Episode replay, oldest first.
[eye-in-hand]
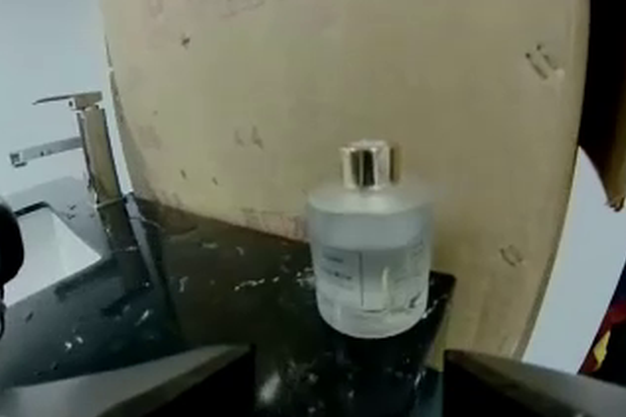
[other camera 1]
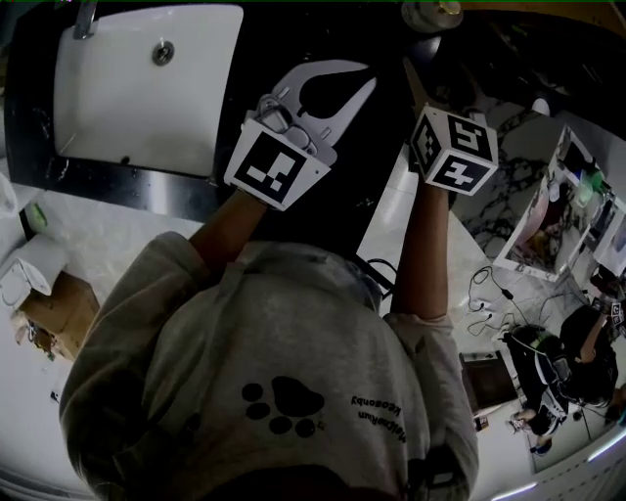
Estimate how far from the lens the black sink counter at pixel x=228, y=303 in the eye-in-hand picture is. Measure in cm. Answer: 18.7 cm
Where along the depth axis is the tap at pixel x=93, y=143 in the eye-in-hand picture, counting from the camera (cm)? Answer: 34.9 cm
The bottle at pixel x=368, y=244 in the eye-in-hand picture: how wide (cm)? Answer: 6.0 cm
